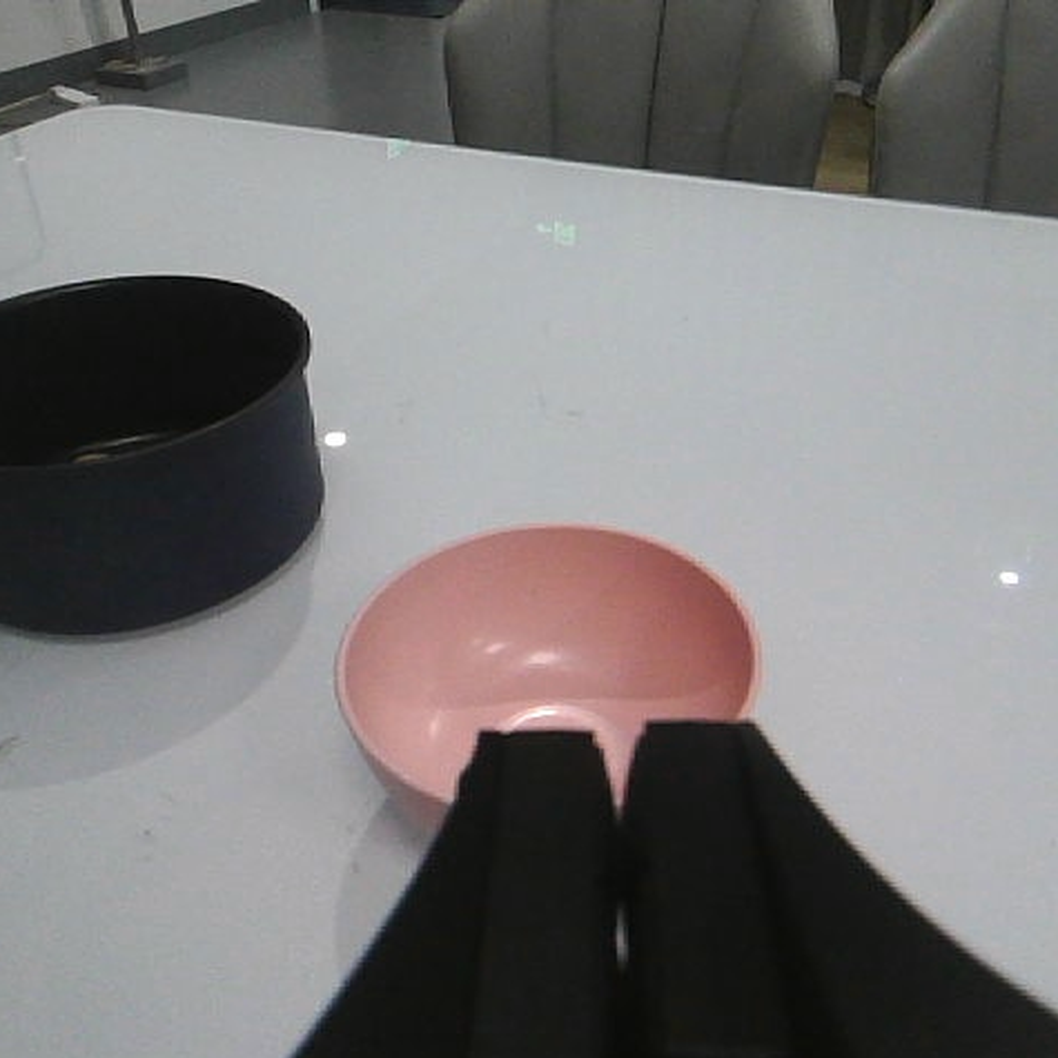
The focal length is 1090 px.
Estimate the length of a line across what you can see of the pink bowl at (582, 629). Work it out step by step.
Physical span ≈ 13.4 cm
Edges: (338, 698), (754, 633)
Apparent span = √((754 − 338)² + (698 − 633)²) = 421 px
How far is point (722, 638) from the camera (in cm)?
37.2
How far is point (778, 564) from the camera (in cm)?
48.1
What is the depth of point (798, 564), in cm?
48.1
